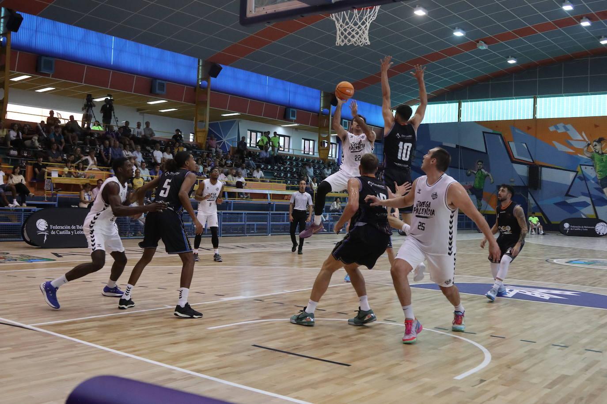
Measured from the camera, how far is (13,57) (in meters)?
20.5

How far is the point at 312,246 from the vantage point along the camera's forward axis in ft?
55.8

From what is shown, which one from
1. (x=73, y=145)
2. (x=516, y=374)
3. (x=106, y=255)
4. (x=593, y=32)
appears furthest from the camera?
(x=593, y=32)

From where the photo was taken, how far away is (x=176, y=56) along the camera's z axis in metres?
25.9

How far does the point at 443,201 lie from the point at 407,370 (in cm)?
172

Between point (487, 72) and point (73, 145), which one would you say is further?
point (487, 72)

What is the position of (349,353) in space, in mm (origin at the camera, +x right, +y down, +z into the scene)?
(390, 1287, 4504)

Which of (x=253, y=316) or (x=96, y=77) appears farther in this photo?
(x=96, y=77)

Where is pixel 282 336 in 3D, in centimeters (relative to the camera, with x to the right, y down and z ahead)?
(-20, 128, 505)

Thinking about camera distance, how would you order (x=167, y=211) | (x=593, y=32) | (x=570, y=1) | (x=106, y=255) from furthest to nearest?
(x=593, y=32)
(x=570, y=1)
(x=106, y=255)
(x=167, y=211)

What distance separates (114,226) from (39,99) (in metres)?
21.9

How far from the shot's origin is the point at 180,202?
593 cm

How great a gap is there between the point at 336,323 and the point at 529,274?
701 cm

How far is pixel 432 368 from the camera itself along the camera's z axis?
4.14m

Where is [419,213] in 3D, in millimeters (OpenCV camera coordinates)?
(1151, 116, 5266)

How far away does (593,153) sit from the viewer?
104 ft

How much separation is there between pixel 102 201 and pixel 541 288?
7107 mm

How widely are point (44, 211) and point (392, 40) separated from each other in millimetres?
19143

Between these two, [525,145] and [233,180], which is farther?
[525,145]

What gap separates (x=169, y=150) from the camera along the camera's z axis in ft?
71.3

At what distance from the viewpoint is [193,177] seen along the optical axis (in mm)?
5883

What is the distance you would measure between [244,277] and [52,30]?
17.3 m

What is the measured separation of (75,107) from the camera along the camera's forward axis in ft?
86.4
